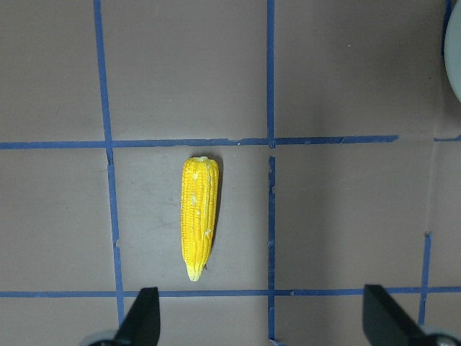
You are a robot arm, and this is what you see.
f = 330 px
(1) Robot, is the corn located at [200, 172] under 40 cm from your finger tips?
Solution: Yes
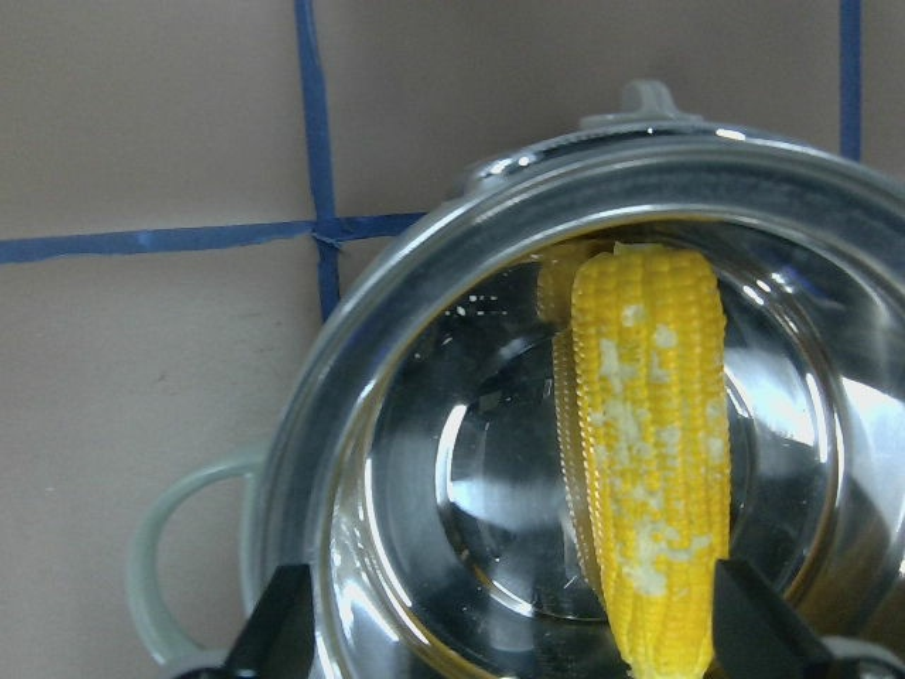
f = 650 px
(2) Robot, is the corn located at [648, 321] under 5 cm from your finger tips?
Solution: No
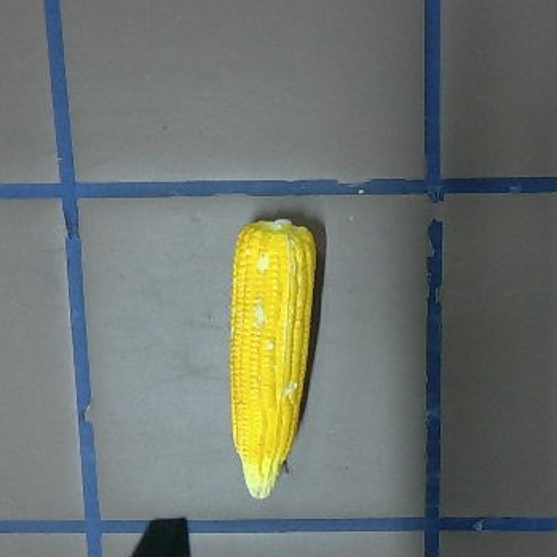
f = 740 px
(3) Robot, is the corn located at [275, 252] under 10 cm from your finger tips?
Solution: No
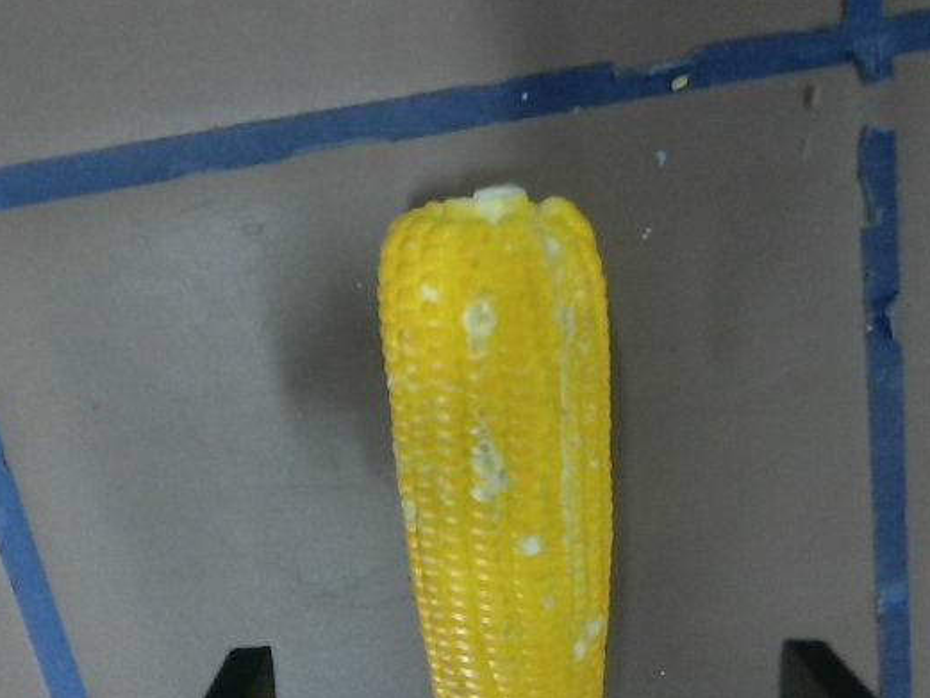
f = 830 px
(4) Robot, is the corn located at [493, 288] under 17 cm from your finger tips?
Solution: Yes
